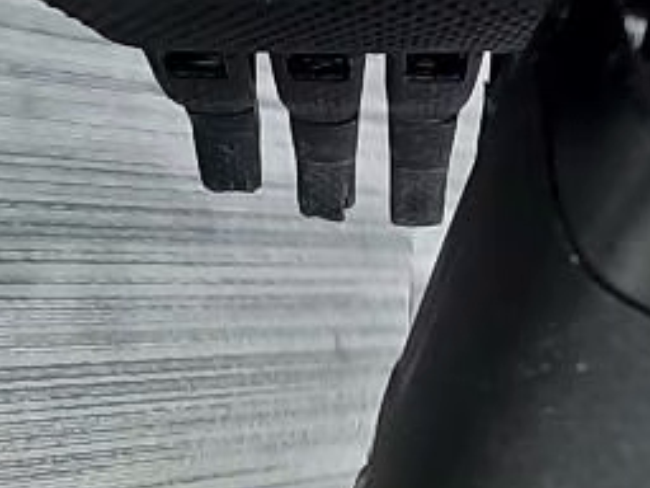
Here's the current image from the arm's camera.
**Compute the depth of pixel (x=199, y=72) in camera coordinates. Report lengths in millimetres. Number only.**
141

**Compute the depth of pixel (x=102, y=438) in camera coordinates. Report lengths in millimetres. Number only.**
564

**Compute the depth of pixel (x=24, y=283) in camera coordinates. Report lengths in millimetres. Number only.**
536

**Compute the depth of pixel (x=13, y=118) in camera coordinates. Report lengths in millimetres. Number only.**
524

**Compute the depth of pixel (x=115, y=138) in camera coordinates. Report lengths in millimetres. Number only.**
550

**Compute the depth of pixel (x=270, y=224) in camera coordinates. Report lengths in millimetres. Number only.**
604

